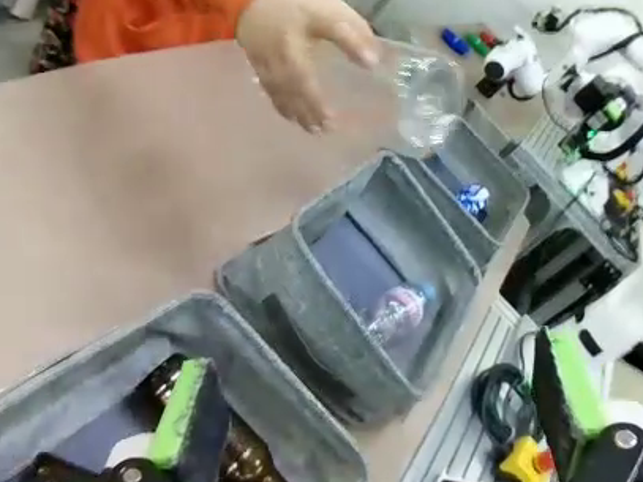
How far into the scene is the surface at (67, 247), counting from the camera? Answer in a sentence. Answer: Relative to the camera, the surface at (67, 247) sits at a depth of 49.5 centimeters.
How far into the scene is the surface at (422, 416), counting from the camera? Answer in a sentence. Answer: Relative to the camera, the surface at (422, 416) sits at a depth of 64.1 centimeters.
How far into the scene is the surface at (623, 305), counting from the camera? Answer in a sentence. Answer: Relative to the camera, the surface at (623, 305) sits at a depth of 90.2 centimeters.
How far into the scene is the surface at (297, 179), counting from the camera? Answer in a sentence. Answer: Relative to the camera, the surface at (297, 179) sits at a depth of 76.4 centimeters.
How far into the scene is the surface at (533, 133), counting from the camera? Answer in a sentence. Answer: Relative to the camera, the surface at (533, 133) sits at a depth of 216.0 centimeters.
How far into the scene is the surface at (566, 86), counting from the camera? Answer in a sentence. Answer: Relative to the camera, the surface at (566, 86) sits at a depth of 89.1 centimeters.
